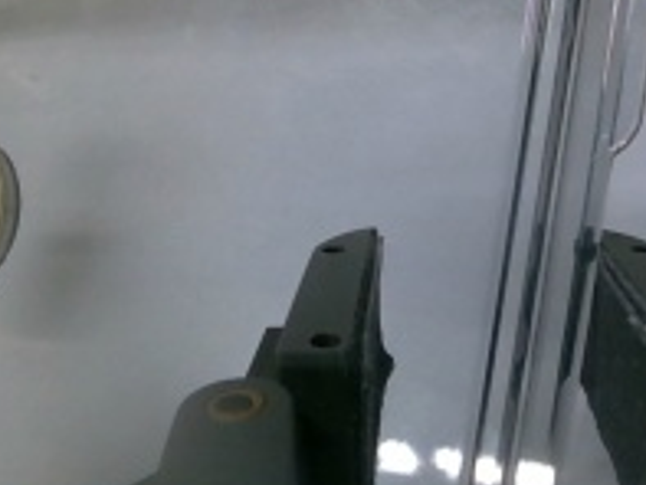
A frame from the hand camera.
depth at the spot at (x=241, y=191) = 18.8 centimeters.
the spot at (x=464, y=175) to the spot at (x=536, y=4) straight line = 4.0 centimeters.
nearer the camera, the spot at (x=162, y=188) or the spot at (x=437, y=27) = The spot at (x=437, y=27).
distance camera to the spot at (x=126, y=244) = 20.7 centimeters.
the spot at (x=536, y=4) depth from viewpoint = 15.0 centimeters.
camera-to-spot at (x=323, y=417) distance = 7.4 centimeters.
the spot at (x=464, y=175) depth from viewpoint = 15.0 centimeters.
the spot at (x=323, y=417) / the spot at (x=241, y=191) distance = 12.0 centimeters.
